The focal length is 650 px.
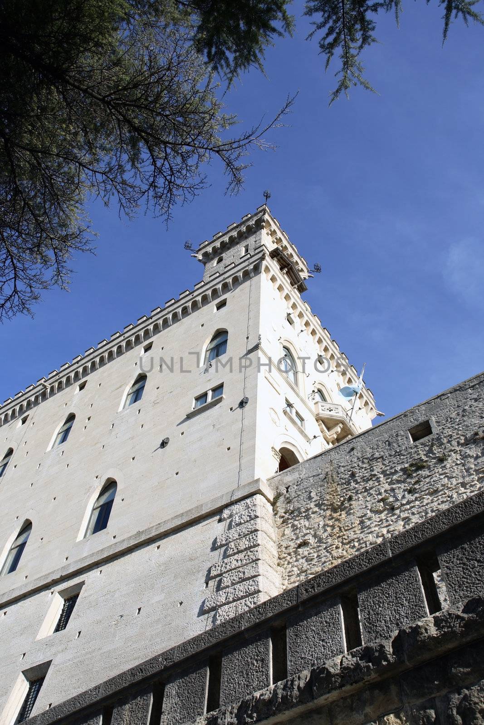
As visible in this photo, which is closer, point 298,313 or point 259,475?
point 259,475

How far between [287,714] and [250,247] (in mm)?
20297

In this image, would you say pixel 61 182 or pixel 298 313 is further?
pixel 298 313

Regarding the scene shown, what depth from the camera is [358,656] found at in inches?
221

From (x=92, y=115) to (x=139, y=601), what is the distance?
9406 mm

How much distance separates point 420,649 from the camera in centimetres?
524

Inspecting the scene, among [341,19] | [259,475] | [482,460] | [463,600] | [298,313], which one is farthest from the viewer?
[298,313]

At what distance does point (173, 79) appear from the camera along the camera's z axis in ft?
30.0

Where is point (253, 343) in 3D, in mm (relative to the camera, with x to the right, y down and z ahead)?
(325, -539, 18484)

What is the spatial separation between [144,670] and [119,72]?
7745mm

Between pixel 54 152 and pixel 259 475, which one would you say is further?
pixel 259 475

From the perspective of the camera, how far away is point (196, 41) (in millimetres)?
9281

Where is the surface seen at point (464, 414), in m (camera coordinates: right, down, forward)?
(4.04, 0.94, 11.73)

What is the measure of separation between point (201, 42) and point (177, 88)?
0.75m

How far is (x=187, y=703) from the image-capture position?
6621mm

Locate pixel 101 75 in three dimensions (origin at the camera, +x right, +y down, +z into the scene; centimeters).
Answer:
(-192, -393, 884)

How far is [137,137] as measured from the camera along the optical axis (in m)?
9.15

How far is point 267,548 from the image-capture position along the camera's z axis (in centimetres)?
1228

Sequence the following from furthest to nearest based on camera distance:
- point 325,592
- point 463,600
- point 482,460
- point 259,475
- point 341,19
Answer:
point 259,475 → point 482,460 → point 341,19 → point 325,592 → point 463,600

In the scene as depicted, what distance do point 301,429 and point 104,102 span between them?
11506 millimetres

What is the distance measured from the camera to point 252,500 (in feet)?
44.0

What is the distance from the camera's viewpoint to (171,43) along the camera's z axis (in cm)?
975

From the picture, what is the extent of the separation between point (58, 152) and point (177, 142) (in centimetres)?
175
